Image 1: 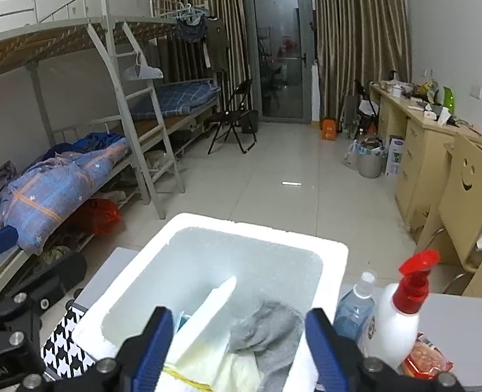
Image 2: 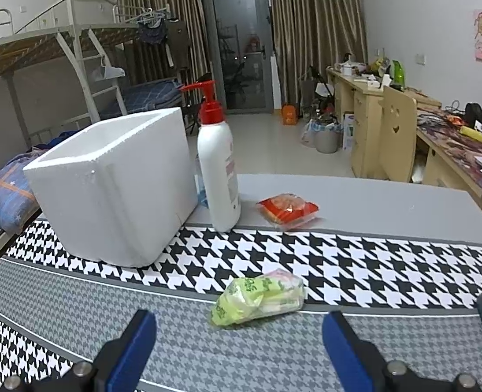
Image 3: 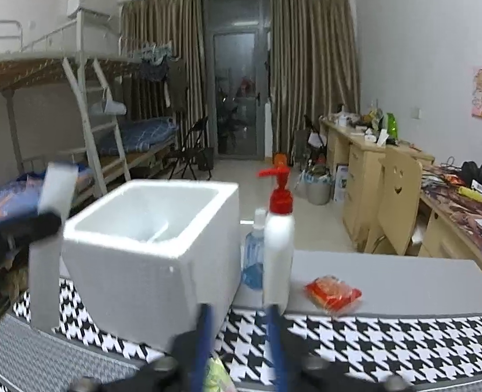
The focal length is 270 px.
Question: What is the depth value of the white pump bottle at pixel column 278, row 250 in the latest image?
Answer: Its depth is about 0.30 metres.

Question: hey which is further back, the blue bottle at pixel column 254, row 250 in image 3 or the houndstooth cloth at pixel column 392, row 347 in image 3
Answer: I think the blue bottle.

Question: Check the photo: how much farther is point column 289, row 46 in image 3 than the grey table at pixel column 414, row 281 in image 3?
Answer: Close to 2.82 metres.

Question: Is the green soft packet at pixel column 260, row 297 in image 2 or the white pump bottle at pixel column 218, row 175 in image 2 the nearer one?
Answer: The green soft packet is the nearer one.

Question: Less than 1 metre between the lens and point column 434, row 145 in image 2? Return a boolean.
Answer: True

